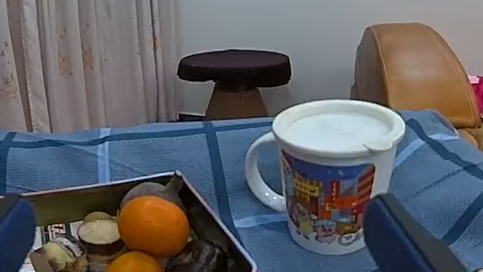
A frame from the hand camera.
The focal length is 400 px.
Drawing a vertical divider line midway between the large orange at (152, 224) and the white mug, which side of it is the white mug on, right or left? right
If this photo were printed across a two-page spread, which page would the white mug be on, right or left? right
Tearing strips off a print of this image starting at its bottom, which of the large orange at (152, 224) or the white mug is torn away first? the large orange
